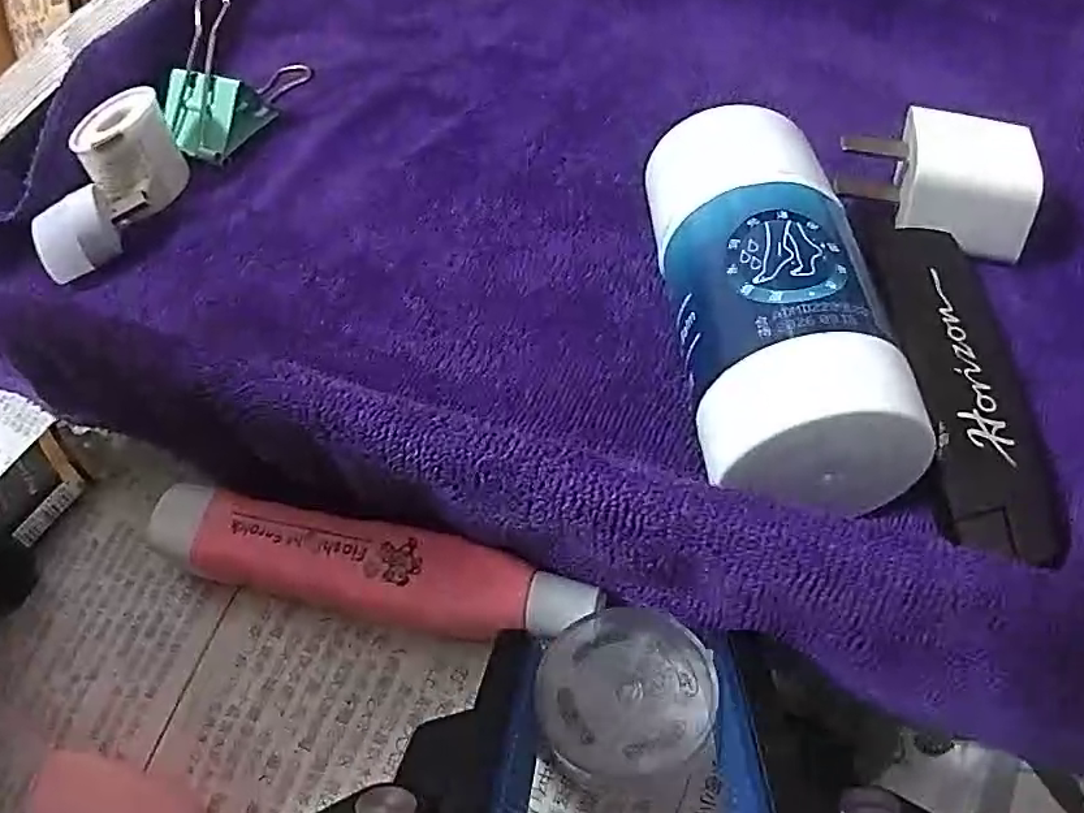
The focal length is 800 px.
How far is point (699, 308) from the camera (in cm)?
12.7
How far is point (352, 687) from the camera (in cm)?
12.8
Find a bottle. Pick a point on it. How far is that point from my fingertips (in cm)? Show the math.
Where the fingertips would meet: pixel (636, 673), depth ≈ 12.9 cm
Bottle: pixel (419, 579), depth ≈ 12.6 cm
Ahead = object depth - fingertip depth = 12.6 - 12.9 = -0.3 cm
Right of the fingertips ≈ -3.5 cm
Down from the fingertips ≈ -1.6 cm
Total distance = √(ahead² + right² + down²) = √((-0.3)² + (-3.5)² + (-1.6)²) = 3.9 cm
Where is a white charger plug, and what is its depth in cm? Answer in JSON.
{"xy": [970, 180], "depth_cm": 14.8}
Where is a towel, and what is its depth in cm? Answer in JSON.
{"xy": [413, 310], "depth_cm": 16.7}
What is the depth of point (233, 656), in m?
0.132
